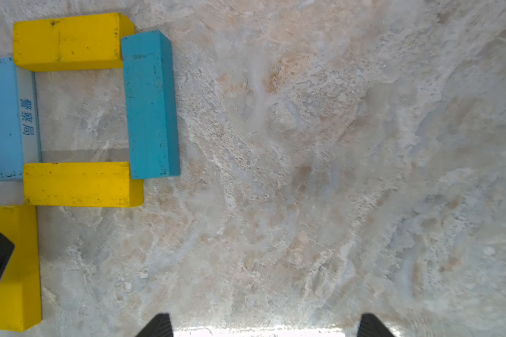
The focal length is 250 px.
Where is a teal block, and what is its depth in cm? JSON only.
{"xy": [146, 49], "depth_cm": 16.4}
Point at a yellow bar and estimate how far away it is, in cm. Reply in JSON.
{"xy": [77, 184], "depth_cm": 17.7}
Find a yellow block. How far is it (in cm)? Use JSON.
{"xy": [77, 43], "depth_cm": 17.4}
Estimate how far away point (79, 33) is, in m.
0.173
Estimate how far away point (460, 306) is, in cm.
14.7
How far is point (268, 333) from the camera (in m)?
0.169
